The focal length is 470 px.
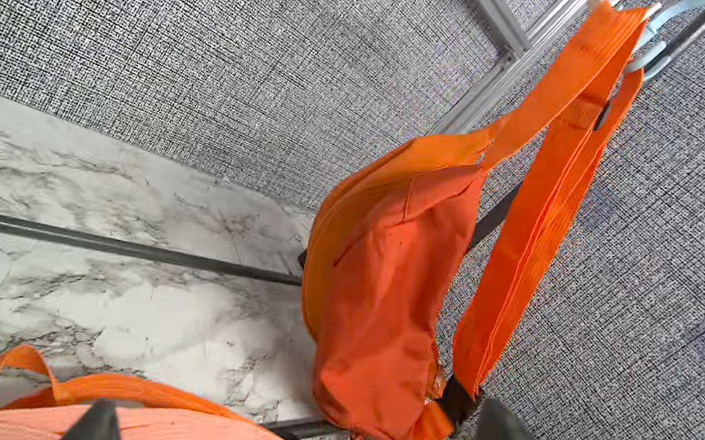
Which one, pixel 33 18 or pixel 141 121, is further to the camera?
pixel 141 121

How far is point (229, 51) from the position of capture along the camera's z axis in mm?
603

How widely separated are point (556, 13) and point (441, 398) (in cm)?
65.4

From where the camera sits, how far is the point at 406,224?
1.484 feet

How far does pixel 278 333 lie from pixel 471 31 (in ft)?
1.87

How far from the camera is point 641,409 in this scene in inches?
29.31

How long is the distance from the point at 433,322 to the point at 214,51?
1.339 feet

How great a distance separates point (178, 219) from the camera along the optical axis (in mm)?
555

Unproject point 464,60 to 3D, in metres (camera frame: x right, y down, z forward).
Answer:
(0.196, -0.272, 0.857)

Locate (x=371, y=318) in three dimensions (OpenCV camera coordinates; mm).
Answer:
(15, 86, 479)

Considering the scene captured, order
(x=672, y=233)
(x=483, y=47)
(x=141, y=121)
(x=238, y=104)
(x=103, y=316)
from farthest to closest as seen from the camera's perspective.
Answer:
(x=483, y=47)
(x=672, y=233)
(x=238, y=104)
(x=141, y=121)
(x=103, y=316)

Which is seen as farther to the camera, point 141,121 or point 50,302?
point 141,121

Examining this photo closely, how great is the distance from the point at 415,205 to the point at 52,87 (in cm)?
43.4

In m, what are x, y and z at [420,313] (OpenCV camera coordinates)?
(0.063, 0.083, 0.501)

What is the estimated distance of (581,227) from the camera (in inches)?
32.10

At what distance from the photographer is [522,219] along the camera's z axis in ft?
1.60

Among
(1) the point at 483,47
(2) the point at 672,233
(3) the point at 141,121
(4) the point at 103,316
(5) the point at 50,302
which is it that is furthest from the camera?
(1) the point at 483,47

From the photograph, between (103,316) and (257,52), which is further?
(257,52)

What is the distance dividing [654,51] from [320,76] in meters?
0.42

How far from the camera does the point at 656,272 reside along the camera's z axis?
2.483ft

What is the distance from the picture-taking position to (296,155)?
802mm

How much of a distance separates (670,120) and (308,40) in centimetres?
55.7

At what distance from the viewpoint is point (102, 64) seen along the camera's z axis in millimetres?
521
